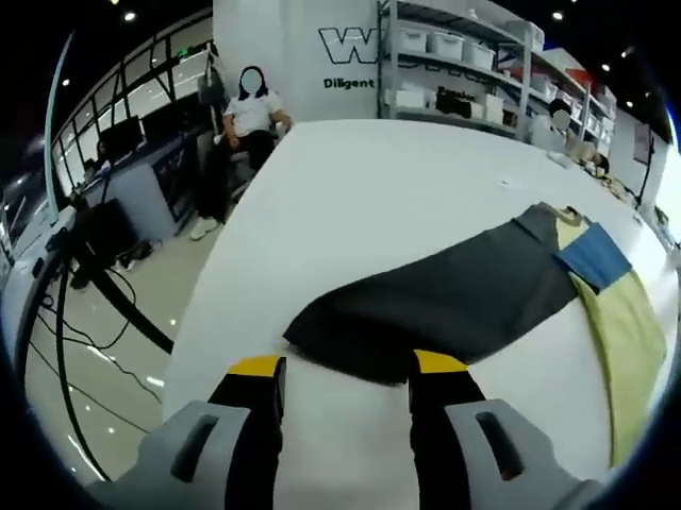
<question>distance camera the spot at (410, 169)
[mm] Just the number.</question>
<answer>378</answer>
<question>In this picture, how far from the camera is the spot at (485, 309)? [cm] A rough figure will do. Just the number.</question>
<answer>16</answer>
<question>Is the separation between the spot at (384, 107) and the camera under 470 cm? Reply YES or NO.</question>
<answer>YES</answer>
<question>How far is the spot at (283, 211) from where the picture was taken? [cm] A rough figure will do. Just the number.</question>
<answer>28</answer>
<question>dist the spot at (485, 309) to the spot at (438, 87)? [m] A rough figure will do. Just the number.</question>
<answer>2.77</answer>
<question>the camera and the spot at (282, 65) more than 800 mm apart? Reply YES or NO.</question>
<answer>YES</answer>
